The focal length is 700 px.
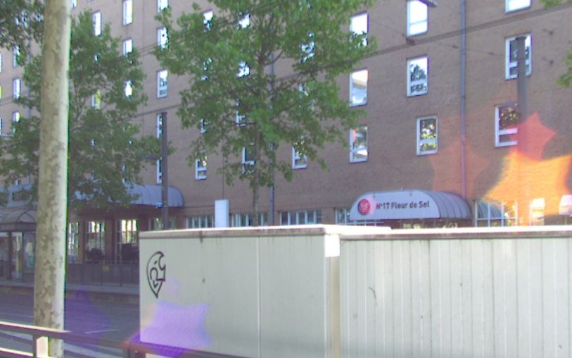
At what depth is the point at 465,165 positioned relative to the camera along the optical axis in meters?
31.3

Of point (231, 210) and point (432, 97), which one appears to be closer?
point (432, 97)

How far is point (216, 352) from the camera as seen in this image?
11189 mm

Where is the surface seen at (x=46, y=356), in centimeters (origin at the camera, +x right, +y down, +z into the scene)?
(-324, 234, 928)

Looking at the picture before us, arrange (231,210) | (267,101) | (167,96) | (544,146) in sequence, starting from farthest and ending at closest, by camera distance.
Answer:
1. (167,96)
2. (231,210)
3. (544,146)
4. (267,101)

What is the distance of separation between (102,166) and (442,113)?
15.4m

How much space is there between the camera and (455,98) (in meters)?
32.0

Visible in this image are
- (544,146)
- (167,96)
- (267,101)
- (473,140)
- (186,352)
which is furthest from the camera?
(167,96)

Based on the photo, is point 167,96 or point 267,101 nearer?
point 267,101

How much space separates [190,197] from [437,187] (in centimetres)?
1719

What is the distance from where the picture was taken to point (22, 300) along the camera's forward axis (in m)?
24.6

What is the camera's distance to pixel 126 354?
9.77 meters

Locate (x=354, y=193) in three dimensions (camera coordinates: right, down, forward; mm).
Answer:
(3412, 746, 35260)

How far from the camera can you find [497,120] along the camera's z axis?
30.7 meters

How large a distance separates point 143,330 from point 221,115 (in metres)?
8.03

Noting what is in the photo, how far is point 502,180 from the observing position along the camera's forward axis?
3014 cm

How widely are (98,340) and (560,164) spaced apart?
21673mm

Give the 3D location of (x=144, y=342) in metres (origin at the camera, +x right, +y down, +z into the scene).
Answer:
(-2.54, 2.84, 12.31)

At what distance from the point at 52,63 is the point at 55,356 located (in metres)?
6.16

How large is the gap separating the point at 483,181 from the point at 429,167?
2.80m

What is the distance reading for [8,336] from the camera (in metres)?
11.0

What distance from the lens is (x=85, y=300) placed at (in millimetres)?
22889

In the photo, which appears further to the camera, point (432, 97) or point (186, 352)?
point (432, 97)
